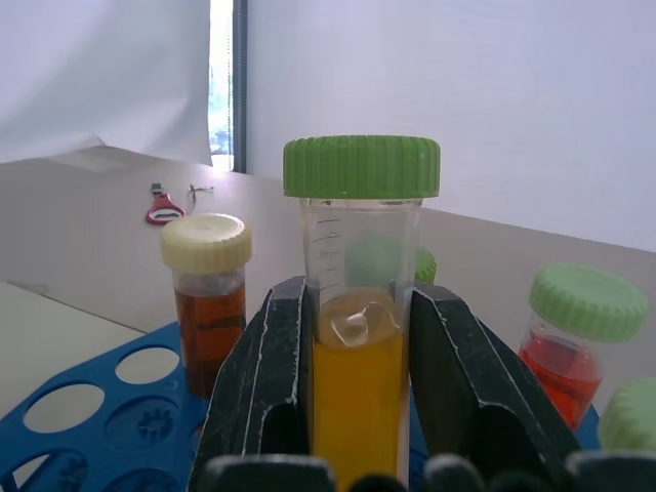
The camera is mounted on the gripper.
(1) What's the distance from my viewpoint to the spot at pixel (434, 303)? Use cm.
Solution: 8.0 cm
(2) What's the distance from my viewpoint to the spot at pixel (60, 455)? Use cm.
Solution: 12.5 cm
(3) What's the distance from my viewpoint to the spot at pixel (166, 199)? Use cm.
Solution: 52.9 cm
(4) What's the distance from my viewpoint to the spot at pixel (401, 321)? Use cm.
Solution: 8.5 cm
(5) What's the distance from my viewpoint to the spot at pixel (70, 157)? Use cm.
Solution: 72.7 cm
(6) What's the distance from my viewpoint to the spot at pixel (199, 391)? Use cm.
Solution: 16.0 cm
